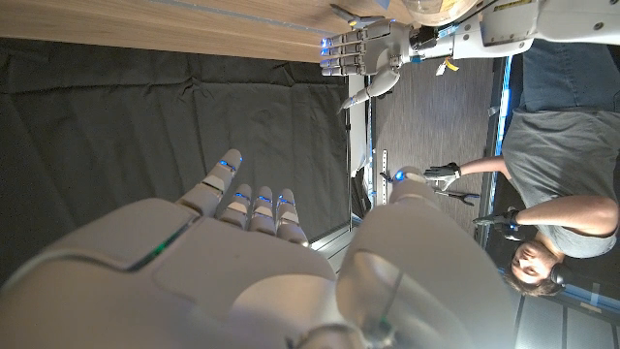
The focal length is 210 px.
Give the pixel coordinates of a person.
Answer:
(568, 184)

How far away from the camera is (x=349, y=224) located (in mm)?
1361

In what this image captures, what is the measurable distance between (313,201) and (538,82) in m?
1.088

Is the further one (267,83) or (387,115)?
(387,115)

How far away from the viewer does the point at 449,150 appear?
1.871m

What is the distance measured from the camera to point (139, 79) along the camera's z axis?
2.082ft

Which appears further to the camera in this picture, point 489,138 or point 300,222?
point 489,138

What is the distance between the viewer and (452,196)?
192.2cm

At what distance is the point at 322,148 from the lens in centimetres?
112.8

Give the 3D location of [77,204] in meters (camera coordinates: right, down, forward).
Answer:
(-0.657, 0.065, 0.620)

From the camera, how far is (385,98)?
83.00 inches

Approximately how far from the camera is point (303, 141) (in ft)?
3.461

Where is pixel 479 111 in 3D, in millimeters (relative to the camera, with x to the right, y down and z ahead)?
(1341, -485, 1661)

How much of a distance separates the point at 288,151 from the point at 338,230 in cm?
58.3

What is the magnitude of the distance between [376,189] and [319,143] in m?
1.546

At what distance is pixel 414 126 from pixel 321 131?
1320mm

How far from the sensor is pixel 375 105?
7.185 feet

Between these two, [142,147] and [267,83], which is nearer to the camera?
[142,147]
